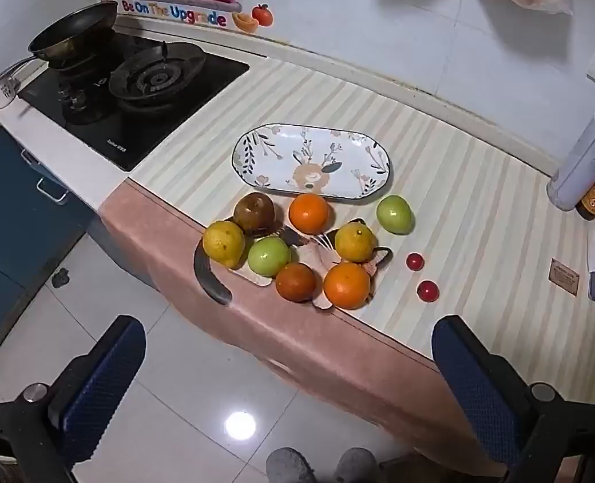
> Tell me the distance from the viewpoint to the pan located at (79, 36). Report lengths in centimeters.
70 cm
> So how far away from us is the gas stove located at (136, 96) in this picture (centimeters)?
66 cm
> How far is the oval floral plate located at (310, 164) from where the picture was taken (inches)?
24 in
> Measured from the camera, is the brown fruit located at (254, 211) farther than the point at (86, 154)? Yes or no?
no
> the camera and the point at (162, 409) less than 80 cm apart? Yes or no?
no
